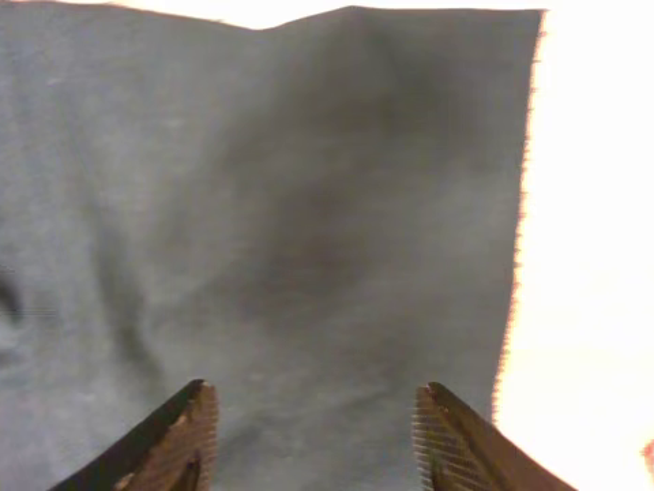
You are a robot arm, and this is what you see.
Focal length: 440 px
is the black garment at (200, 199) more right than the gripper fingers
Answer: No.
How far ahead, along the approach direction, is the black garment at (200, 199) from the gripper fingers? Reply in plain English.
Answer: Moving straight along its axis, the tool tip reaches the level of the black garment at (200, 199) after 10.2 centimetres.
